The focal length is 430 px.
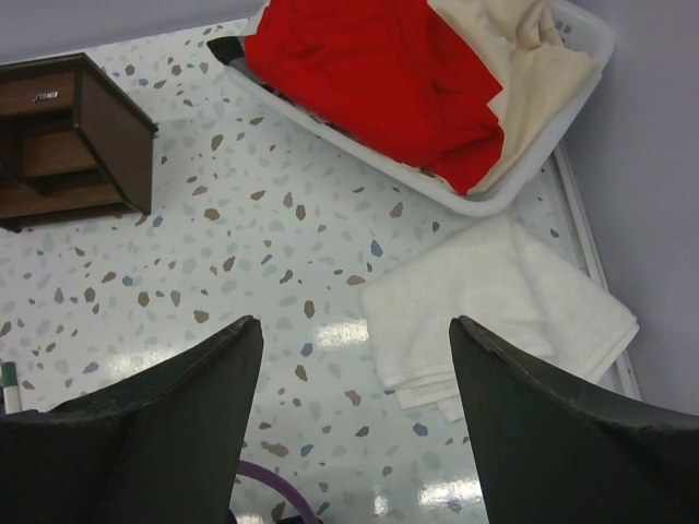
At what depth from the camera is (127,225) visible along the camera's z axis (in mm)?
540

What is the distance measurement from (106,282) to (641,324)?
61.3 centimetres

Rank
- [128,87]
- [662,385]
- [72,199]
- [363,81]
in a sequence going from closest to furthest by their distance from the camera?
[363,81]
[662,385]
[72,199]
[128,87]

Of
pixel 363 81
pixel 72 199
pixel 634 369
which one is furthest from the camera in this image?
pixel 72 199

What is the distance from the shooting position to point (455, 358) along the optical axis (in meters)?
0.139

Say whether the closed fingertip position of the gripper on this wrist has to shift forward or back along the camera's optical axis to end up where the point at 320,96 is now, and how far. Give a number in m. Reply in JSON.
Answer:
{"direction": "forward", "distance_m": 0.258}

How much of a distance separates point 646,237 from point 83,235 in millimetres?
648

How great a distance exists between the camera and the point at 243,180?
0.541 meters

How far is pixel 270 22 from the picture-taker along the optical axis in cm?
42.4

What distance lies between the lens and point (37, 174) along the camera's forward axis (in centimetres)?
47.4

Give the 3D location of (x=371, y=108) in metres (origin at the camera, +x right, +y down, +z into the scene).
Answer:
(0.013, -0.147, 0.393)

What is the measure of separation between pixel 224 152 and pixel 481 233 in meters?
0.338

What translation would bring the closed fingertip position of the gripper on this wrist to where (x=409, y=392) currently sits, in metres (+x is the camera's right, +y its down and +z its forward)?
(0.055, 0.112, 0.300)

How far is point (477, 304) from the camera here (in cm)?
44.2

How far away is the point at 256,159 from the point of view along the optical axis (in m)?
0.547

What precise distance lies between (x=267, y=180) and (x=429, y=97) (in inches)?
9.31

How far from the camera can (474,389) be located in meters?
0.115

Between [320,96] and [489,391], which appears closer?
[489,391]

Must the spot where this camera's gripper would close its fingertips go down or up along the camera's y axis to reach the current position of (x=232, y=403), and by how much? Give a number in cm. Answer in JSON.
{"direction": "down", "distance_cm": 1.8}

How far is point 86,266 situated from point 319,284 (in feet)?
0.972

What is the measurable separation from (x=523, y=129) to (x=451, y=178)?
0.096 metres

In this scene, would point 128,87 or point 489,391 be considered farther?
point 128,87

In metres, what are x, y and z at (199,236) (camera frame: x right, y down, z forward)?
(-0.195, -0.040, 0.526)

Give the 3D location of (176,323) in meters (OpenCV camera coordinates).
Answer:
(-0.212, 0.064, 0.499)

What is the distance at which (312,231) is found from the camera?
1.683 feet

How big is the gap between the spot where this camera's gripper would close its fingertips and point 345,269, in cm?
34.8

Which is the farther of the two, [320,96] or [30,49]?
[30,49]
